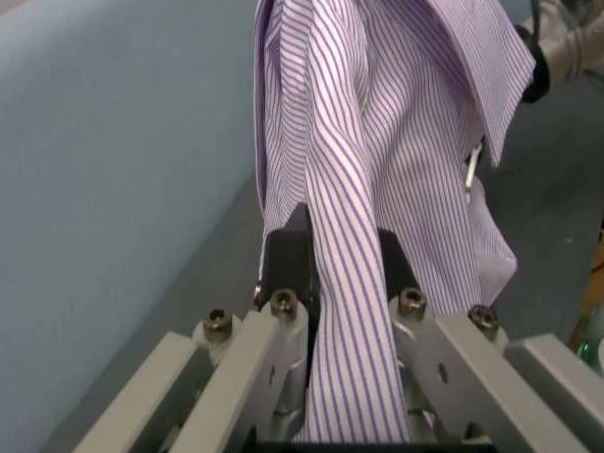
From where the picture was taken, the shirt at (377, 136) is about 172 millimetres away.
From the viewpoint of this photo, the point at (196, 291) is 585 millimetres away.
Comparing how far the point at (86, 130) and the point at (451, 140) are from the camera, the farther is the point at (86, 130).
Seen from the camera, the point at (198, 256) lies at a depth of 638 millimetres.
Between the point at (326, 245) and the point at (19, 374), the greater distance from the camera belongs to the point at (19, 374).
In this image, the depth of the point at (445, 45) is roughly 176 millimetres.
